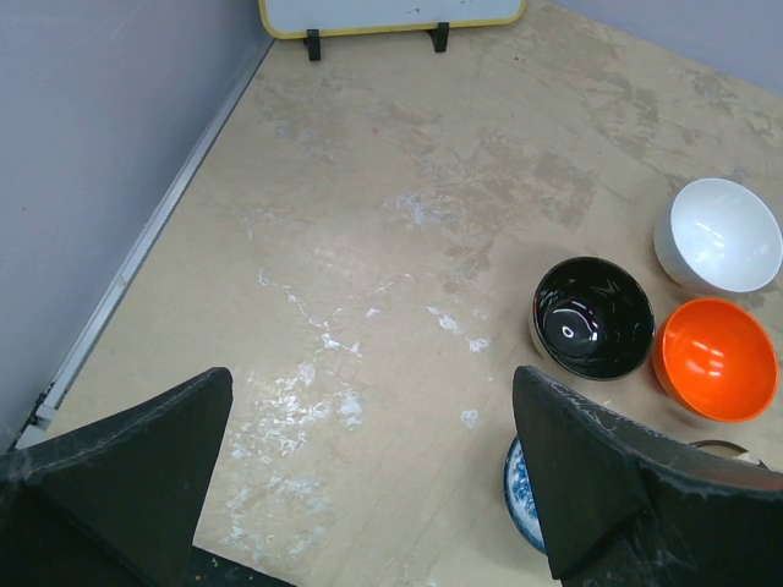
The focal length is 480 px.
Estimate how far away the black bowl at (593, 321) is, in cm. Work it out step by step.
Physical span ≈ 10.8 cm
Edges: (593, 258), (593, 378)
Span in the image = 378 - 258 = 120 px
Distance from the camera = focal length * physical span / span in the image = 480 * 10.8 / 120 = 43.2 cm
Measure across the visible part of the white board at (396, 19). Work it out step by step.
Physical span ≈ 28.6 cm
Edges: (263, 19), (514, 19)
Span in the image = 514 - 263 = 251 px
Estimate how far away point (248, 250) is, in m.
0.46
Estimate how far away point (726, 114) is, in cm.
57.6
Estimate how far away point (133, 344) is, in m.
0.42
